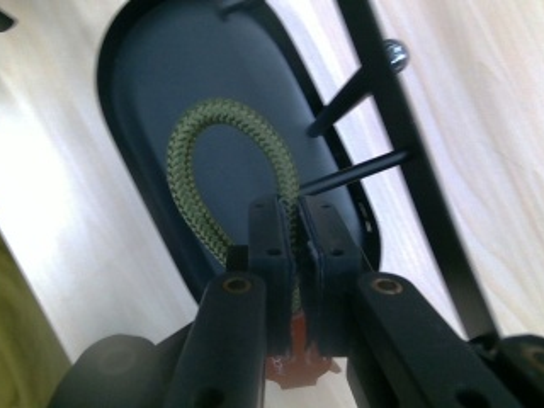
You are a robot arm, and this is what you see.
Operator: Where in the image do you see a black oval tray, and how far from the camera (in metres)? If it isn't there, say none.
Robot: (x=152, y=94), 0.297m
Operator: For the point at (x=437, y=235) and the point at (x=468, y=221), whose distance to the camera is larger?
Robot: point at (x=468, y=221)
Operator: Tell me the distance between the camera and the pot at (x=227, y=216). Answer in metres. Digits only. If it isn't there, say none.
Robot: none
Operator: Which one's further back, the point at (x=539, y=162) or the peg at (x=352, y=174)? If it isn't there, say none.
Robot: point at (x=539, y=162)
